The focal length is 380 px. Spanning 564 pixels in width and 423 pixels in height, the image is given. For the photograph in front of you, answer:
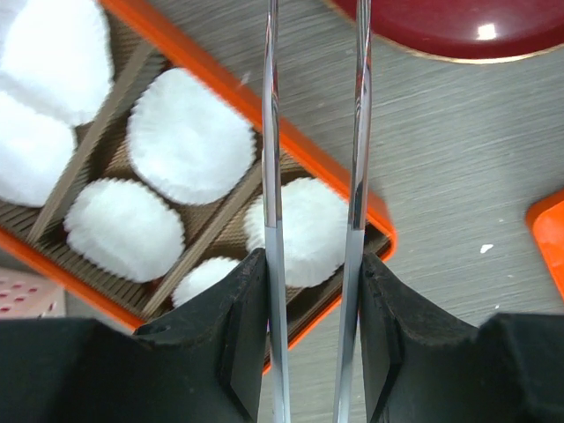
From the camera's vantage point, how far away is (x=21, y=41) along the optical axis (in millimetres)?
286

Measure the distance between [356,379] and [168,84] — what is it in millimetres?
323

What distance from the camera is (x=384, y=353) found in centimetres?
8.0

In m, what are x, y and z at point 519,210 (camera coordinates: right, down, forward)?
(0.195, -0.001, 0.295)

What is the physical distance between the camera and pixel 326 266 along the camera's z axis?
0.31 m

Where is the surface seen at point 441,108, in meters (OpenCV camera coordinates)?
(0.119, -0.077, 0.275)

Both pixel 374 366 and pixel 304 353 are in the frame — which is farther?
pixel 304 353

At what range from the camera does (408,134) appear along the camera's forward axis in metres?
0.29

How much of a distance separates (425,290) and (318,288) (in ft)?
0.33

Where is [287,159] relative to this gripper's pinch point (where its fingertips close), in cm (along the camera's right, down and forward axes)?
(-0.7, -5.9, 14.3)

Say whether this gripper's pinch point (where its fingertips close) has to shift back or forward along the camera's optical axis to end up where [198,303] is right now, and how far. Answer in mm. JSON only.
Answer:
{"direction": "back", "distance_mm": 55}

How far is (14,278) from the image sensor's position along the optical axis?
0.37m

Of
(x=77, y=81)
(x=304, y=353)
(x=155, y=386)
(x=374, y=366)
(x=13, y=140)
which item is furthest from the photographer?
(x=304, y=353)

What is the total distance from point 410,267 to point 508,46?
0.613ft

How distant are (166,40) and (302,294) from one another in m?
0.22

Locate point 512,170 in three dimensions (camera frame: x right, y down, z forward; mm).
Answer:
(182, -32, 284)

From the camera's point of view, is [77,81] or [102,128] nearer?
[102,128]

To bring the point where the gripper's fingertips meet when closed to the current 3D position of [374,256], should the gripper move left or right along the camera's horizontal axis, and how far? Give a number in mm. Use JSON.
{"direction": "right", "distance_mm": 21}

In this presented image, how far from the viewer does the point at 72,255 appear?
1.075 ft

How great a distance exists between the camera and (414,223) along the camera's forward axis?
312mm

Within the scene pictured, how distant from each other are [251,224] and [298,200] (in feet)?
0.14

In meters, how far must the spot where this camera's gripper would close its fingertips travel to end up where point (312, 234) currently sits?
0.17

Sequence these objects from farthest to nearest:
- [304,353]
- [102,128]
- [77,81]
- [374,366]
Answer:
[304,353], [77,81], [102,128], [374,366]

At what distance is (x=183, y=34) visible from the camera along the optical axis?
276mm

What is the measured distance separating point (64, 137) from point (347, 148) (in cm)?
22.3

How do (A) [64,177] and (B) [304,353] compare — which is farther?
(B) [304,353]

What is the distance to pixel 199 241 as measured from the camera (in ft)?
0.96
